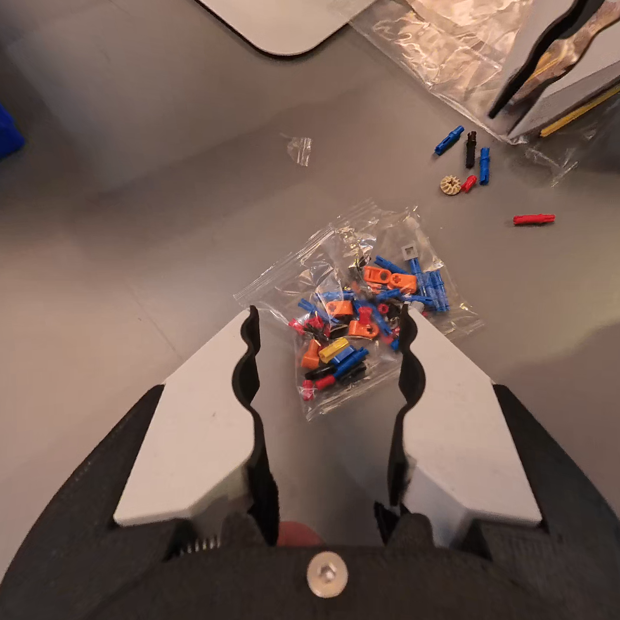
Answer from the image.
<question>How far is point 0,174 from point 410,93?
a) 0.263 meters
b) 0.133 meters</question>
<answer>a) 0.263 meters</answer>
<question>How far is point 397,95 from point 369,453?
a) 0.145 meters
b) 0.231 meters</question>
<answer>b) 0.231 meters</answer>
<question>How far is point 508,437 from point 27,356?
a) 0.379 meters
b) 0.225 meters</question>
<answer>b) 0.225 meters</answer>
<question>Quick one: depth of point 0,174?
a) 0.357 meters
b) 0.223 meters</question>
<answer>b) 0.223 meters</answer>
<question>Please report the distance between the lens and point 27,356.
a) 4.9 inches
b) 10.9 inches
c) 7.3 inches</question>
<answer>c) 7.3 inches</answer>
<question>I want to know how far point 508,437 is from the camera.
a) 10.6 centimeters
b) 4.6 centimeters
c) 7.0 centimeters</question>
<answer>c) 7.0 centimeters</answer>
